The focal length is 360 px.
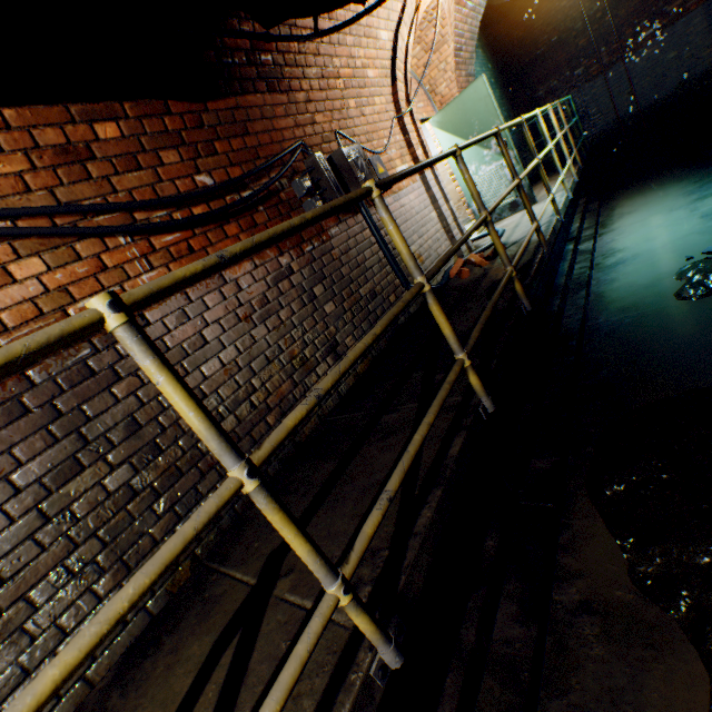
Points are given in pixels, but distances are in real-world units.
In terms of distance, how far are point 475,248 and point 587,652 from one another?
5.03 meters

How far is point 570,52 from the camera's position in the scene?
31.7 ft

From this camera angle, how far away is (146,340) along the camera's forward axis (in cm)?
81

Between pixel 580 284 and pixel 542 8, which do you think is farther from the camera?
pixel 542 8

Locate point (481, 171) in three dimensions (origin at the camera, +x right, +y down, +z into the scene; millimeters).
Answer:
(2173, -3196, 6180)

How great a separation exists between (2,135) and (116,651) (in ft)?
8.45

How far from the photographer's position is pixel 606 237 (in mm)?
5754

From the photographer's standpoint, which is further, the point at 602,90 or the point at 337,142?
the point at 602,90

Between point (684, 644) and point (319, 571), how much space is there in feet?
5.36

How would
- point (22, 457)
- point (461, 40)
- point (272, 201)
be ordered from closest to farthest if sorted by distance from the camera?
point (22, 457) → point (272, 201) → point (461, 40)

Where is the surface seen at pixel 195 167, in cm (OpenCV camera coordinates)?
(-114, -134, 252)

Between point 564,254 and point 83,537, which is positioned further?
point 564,254

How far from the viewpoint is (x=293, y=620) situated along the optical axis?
4.49 feet

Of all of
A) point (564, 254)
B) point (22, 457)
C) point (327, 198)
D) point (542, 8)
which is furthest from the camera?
point (542, 8)

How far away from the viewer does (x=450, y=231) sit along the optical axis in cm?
529

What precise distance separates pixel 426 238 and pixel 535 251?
157cm

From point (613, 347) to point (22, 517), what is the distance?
434cm

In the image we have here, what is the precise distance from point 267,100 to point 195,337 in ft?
7.24

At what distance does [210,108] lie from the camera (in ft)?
8.61

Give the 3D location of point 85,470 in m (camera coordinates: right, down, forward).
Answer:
(-1.37, 0.57, 1.79)

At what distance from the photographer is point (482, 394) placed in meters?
1.94

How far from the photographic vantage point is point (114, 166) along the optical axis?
6.95ft

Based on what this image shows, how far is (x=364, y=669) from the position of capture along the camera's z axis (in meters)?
1.07
